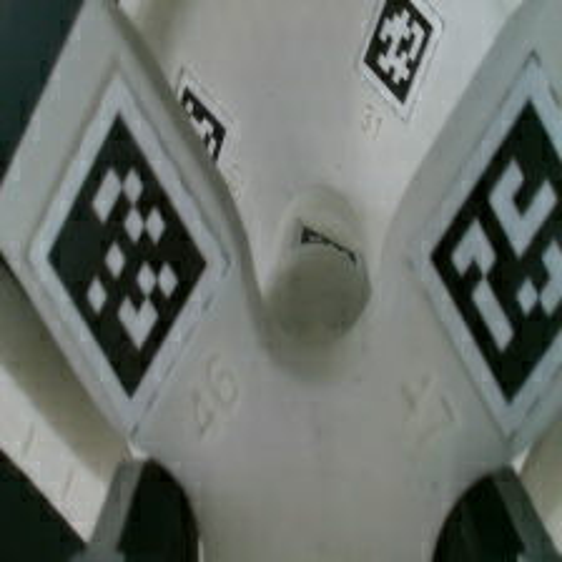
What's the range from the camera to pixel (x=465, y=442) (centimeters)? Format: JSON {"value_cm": 6.3}
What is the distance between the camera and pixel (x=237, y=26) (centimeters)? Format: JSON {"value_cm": 14.7}
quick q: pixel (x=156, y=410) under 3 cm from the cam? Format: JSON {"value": false}
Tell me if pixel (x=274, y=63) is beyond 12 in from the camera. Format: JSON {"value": false}
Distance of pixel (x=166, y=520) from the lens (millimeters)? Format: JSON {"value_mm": 65}
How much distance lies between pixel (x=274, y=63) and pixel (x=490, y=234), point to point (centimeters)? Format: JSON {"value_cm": 10.8}
